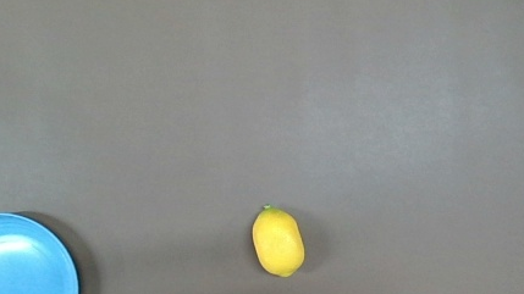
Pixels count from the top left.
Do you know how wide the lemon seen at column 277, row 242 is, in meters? Approx. 0.059 meters.
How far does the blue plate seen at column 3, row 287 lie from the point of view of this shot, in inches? Approx. 24.5 inches.
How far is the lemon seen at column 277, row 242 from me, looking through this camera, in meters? Approx. 0.573 meters.
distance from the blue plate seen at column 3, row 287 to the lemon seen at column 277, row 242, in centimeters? Approx. 37.8 centimeters.
